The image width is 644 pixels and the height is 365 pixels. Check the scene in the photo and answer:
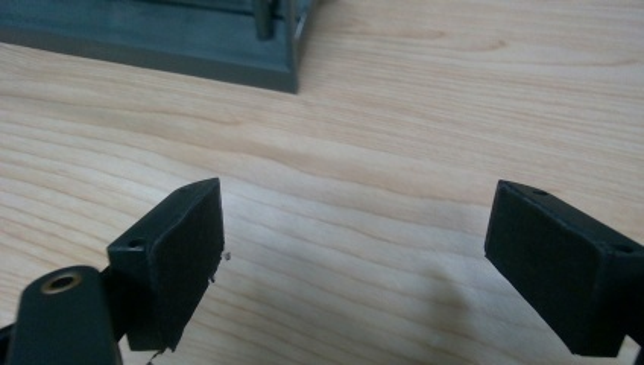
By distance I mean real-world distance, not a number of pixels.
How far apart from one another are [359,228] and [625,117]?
0.14 meters

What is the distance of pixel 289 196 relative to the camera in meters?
0.13

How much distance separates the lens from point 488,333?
0.10m

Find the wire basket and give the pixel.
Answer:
(173, 37)

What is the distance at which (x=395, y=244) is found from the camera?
0.391ft

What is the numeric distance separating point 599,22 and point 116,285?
267 millimetres

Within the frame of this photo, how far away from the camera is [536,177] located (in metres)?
0.13

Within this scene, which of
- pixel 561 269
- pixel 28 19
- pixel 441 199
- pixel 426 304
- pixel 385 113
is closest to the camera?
pixel 561 269

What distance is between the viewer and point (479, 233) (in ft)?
0.40

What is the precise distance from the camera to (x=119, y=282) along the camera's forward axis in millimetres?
63

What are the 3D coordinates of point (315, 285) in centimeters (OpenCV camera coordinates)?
(-0.2, 3.5, 11.1)

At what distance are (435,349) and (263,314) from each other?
0.06 m

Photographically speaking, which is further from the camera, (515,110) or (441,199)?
(515,110)

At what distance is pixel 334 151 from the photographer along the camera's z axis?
0.14 m

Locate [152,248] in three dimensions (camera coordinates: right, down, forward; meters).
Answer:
(-0.032, 0.012, 0.062)

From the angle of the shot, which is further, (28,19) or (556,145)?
(28,19)

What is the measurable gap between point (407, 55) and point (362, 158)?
7.6 centimetres

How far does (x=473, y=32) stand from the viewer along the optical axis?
189mm
